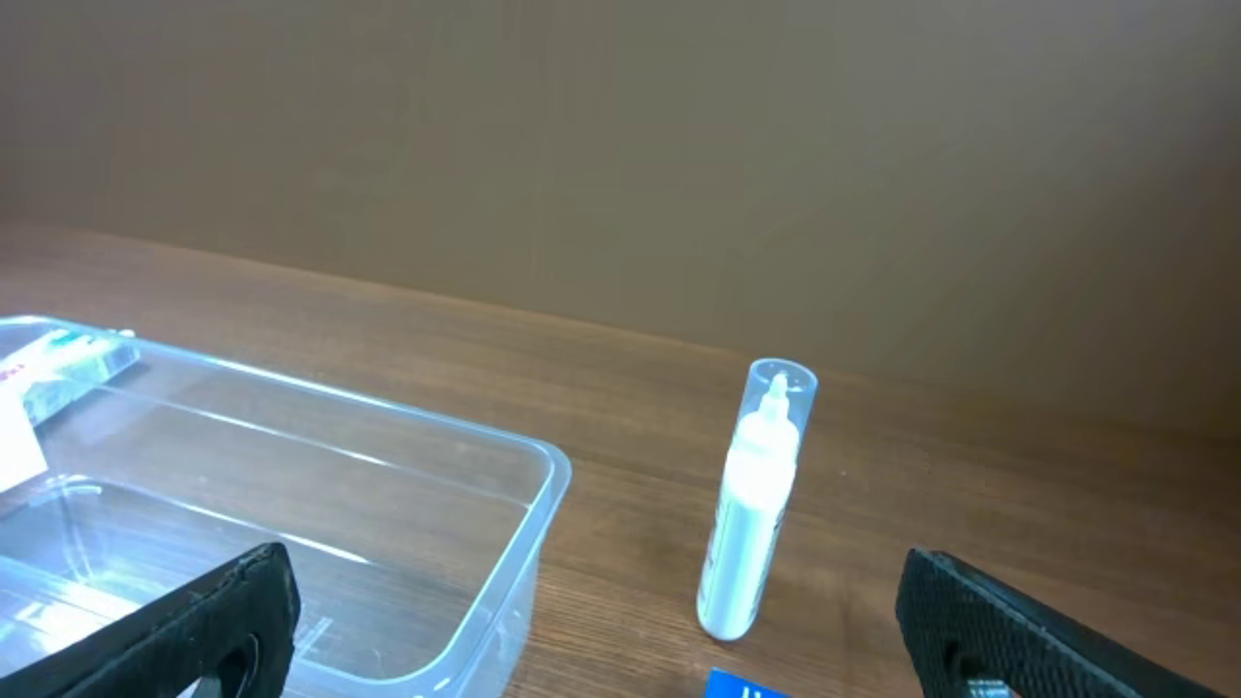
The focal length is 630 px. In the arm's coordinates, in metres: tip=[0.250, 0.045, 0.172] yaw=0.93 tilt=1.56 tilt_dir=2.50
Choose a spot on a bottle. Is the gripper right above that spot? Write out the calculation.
Bottle: pixel (778, 400)
Where the gripper would land: below the picture
Gap right in the picture ~ 0.077 m
Gap up in the picture ~ 0.163 m
Picture right, in the arm's axes = (cos(yaw), sin(yaw)) = (cos(0.93), sin(0.93)) = (0.598, 0.802)
Picture up, in the arm's axes = (-sin(yaw), cos(yaw)) = (-0.802, 0.598)
Move = gap right * picture right + gap up * picture up = 0.077 * (0.598, 0.802) + 0.163 * (-0.802, 0.598) = (-0.085, 0.159) m
New position = tip + move = (0.250, 0.045) + (-0.085, 0.159) = (0.165, 0.204) m
Length of the move = sqrt((-0.085)**2 + 0.159**2) = 0.180 m
Lined up (within 0.02 m)? 0.180 >= 0.02, so no
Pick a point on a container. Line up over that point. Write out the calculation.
Container: pixel (214, 456)
Where the gripper would land: below the picture
Gap right in the picture ~ -0.231 m
Gap up in the picture ~ 0.251 m
Picture right, in the arm's axes = (cos(yaw), sin(yaw)) = (cos(0.93), sin(0.93)) = (0.598, 0.802)
Picture up, in the arm's axes = (-sin(yaw), cos(yaw)) = (-0.802, 0.598)
Move = gap right * picture right + gap up * picture up = -0.231 * (0.598, 0.802) + 0.251 * (-0.802, 0.598) = (-0.339, -0.035) m
New position = tip + move = (0.250, 0.045) + (-0.339, -0.035) = (-0.089, 0.010) m
Length of the move = sqrt((-0.339)**2 + (-0.035)**2) = 0.341 m
Lined up before the move (within 0.02 m)? 0.341 >= 0.02, so no
